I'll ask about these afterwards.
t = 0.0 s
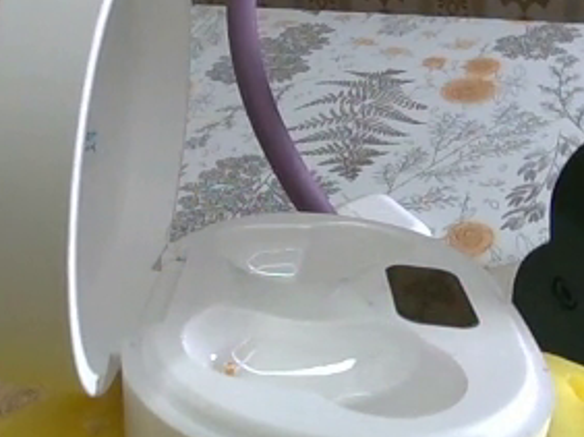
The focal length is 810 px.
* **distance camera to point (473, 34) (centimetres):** 67
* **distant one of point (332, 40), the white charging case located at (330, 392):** point (332, 40)
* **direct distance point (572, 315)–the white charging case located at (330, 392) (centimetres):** 9
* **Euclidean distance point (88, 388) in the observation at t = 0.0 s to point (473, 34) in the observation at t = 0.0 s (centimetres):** 65
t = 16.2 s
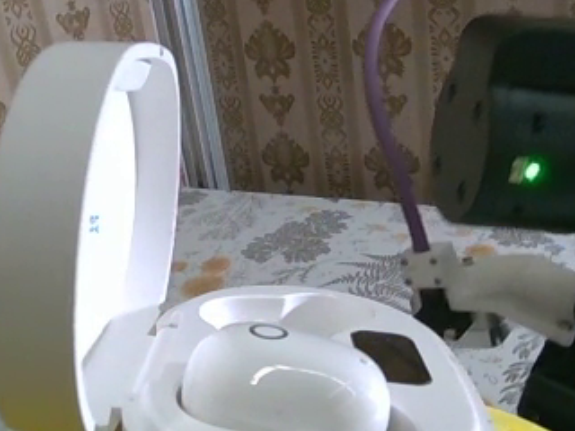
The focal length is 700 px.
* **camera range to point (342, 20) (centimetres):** 77
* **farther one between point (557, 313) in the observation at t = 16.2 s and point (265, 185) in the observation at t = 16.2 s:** point (265, 185) in the observation at t = 16.2 s
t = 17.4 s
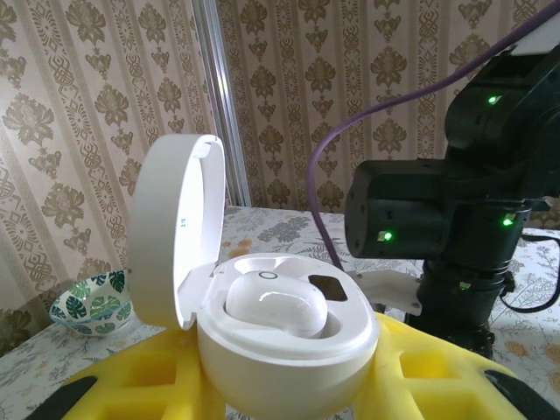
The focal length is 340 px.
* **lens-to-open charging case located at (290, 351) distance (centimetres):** 7
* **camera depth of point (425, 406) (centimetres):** 6
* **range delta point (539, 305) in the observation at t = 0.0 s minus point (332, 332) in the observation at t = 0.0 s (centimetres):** 8
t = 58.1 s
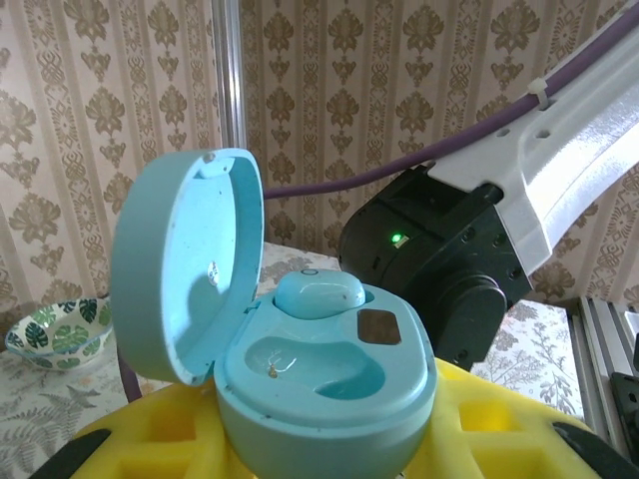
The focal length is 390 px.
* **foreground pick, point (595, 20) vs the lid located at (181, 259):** lid located at (181, 259)
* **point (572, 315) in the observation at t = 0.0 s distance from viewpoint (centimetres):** 15
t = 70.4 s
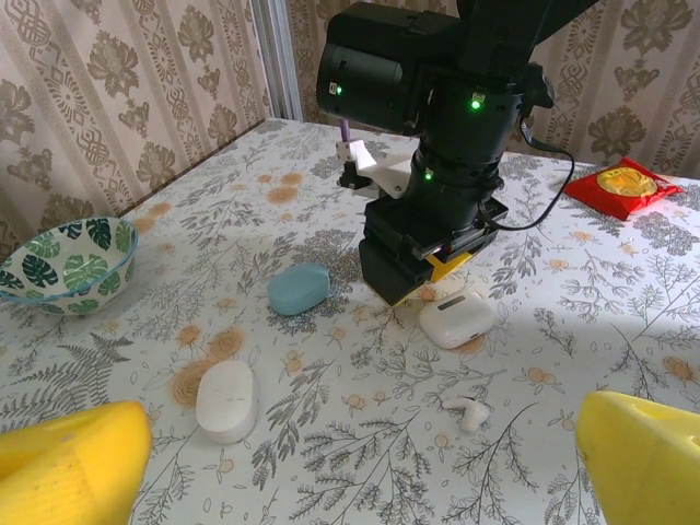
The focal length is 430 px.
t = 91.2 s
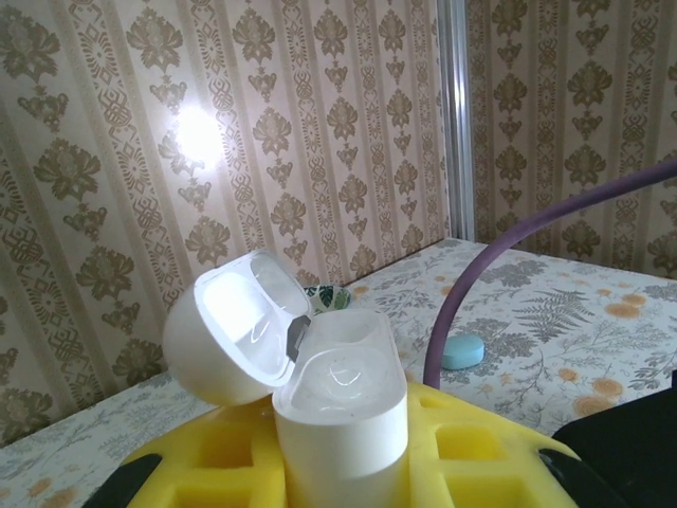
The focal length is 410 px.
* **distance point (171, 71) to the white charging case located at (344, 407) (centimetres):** 59
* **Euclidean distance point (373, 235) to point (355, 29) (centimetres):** 37
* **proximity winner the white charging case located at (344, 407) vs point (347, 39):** white charging case located at (344, 407)
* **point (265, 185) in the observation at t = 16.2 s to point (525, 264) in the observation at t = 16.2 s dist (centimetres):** 63
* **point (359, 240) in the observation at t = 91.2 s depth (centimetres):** 80
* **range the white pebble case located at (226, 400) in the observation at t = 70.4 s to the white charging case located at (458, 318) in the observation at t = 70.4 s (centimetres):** 19
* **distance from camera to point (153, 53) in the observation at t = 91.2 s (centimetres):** 52
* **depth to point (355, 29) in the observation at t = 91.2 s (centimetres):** 70
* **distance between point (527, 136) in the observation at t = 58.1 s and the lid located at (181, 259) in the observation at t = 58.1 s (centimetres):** 17
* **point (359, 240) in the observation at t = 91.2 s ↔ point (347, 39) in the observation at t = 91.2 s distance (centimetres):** 35
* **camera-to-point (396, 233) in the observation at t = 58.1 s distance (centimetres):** 18
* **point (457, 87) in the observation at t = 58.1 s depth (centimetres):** 65
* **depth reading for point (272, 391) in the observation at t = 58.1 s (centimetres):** 6
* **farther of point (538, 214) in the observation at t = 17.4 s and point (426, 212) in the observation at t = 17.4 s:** point (538, 214) in the observation at t = 17.4 s
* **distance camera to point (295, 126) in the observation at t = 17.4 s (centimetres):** 79
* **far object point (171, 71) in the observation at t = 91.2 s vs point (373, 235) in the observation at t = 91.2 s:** point (373, 235) in the observation at t = 91.2 s
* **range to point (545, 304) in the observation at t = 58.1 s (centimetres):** 65
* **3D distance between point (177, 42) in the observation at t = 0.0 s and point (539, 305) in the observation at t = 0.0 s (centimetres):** 9
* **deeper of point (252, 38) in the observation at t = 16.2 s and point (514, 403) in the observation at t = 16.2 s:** point (252, 38) in the observation at t = 16.2 s
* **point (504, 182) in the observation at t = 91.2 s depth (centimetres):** 85
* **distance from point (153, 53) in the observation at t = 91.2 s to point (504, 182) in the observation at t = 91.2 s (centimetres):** 68
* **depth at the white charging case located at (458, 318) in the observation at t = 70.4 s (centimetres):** 35
